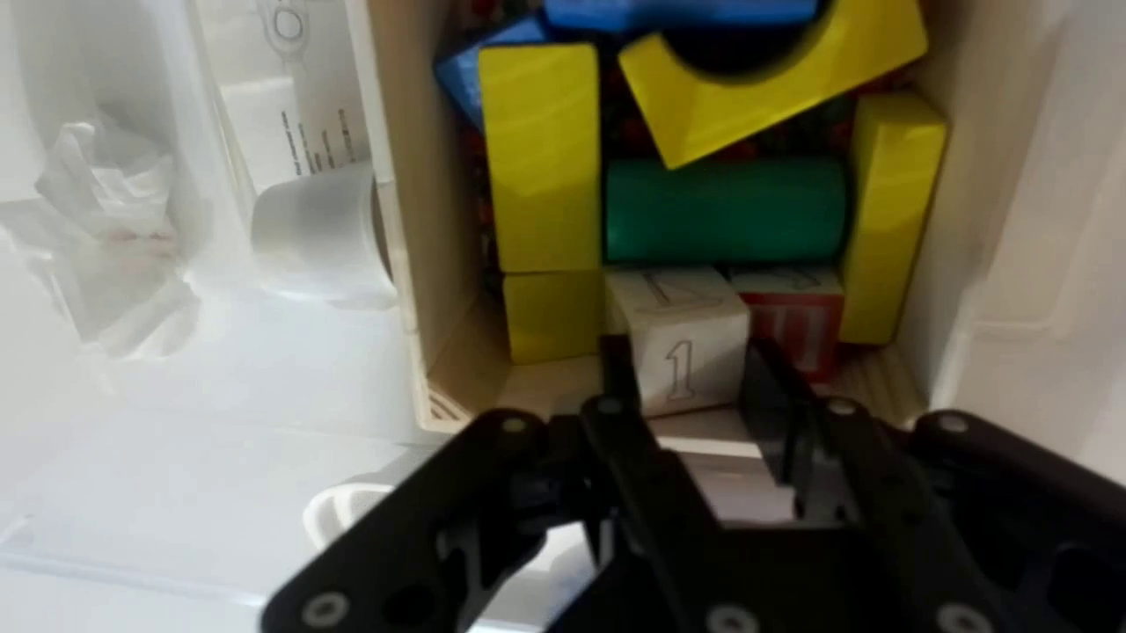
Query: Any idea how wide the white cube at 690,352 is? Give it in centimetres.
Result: About 3 centimetres
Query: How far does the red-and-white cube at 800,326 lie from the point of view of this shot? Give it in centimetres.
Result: About 17 centimetres
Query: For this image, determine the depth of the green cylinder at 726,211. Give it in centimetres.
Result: About 17 centimetres
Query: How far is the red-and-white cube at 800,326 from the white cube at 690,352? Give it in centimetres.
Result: About 3 centimetres
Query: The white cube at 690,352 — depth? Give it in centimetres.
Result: About 16 centimetres
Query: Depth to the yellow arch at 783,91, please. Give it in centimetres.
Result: About 15 centimetres
